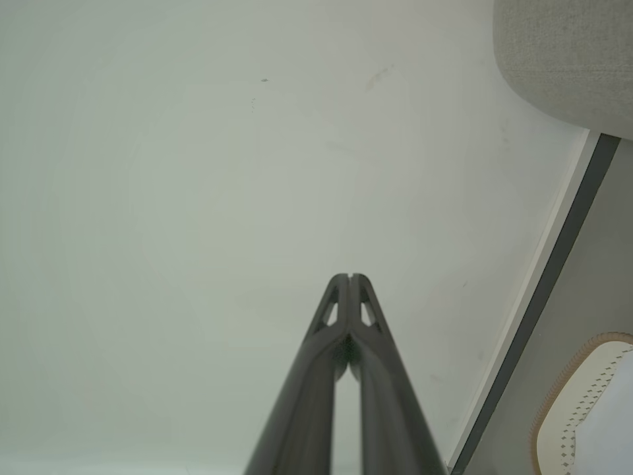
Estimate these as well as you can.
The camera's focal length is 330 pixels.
Prompt: Can you tell how far the spot at [453, 341] is from the camera in cm? A rough figure will do. Answer in JSON.
Response: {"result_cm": 69}

Prompt: Can you tell how far the spot at [354, 220] is from the camera in cm? A rough figure will do. Answer in JSON.
Response: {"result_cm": 58}

Prompt: Can you tell how far the spot at [401, 190] is from the camera in cm? A rough figure will do. Answer in JSON.
Response: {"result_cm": 56}

Prompt: Can you tell how far the spot at [523, 261] is from the camera in cm? A rough figure will do. Answer in JSON.
Response: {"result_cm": 60}

Prompt: Can you tell how far the spot at [431, 225] is from the camera in cm? A rough figure will do. Answer in JSON.
Response: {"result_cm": 58}

Prompt: Can you tell how far the spot at [606, 267] is from the camera in cm? A rough figure will do. Answer in JSON.
Response: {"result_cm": 50}

